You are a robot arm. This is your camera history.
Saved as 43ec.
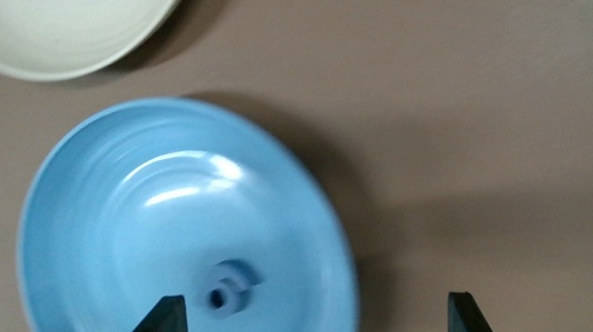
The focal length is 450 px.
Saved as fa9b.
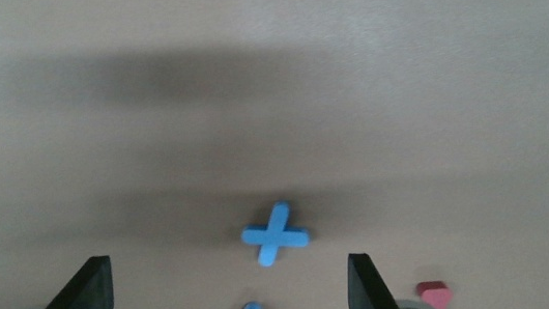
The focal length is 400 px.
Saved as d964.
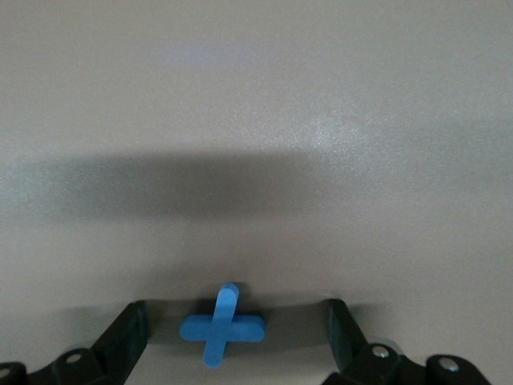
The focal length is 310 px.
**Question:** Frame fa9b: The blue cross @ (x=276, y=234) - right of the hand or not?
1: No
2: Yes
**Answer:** 2

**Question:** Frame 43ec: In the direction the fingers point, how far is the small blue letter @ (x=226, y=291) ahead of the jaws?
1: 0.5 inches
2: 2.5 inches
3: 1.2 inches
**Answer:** 2

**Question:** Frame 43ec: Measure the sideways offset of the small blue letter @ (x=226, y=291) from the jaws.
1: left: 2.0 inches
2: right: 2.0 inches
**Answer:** 1

